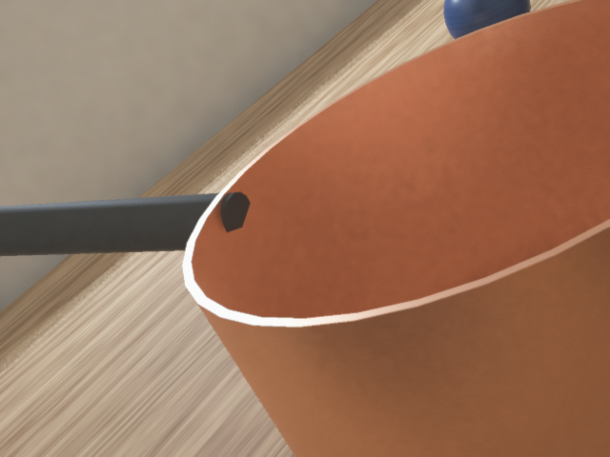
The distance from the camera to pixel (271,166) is 39.5cm.
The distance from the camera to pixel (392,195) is 42.6cm.
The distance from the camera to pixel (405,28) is 91.5cm.
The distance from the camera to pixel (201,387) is 50.3cm.
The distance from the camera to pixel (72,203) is 40.9cm.
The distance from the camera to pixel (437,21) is 88.5cm.
